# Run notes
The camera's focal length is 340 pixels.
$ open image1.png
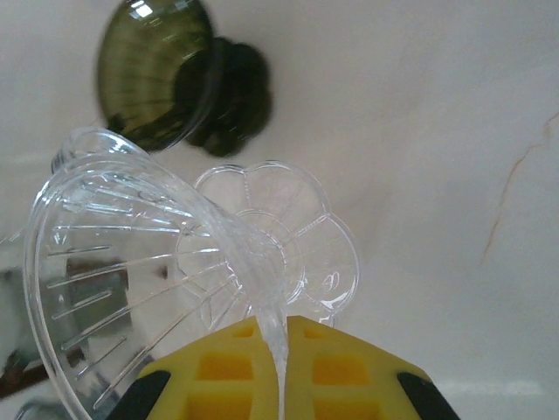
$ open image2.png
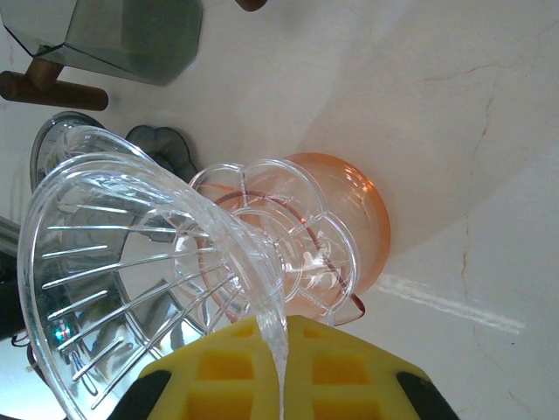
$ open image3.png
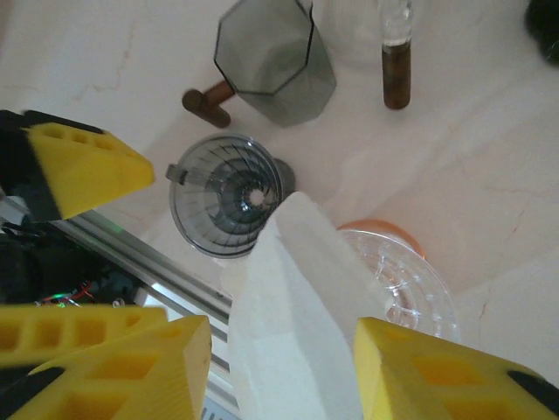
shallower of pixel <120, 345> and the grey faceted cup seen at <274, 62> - Pixel <120, 345>
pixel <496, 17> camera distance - 0.299 m
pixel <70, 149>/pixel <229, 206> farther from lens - Pixel <229, 206>
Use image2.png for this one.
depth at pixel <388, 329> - 0.234 m
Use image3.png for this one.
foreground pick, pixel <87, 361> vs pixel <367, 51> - Pixel <87, 361>
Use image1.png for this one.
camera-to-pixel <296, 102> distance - 0.259 m
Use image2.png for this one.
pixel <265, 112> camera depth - 0.246 m
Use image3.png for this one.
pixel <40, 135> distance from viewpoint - 0.173 m
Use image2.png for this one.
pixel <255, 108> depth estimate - 0.250 m
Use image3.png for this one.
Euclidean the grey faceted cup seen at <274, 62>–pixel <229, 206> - 0.161 m
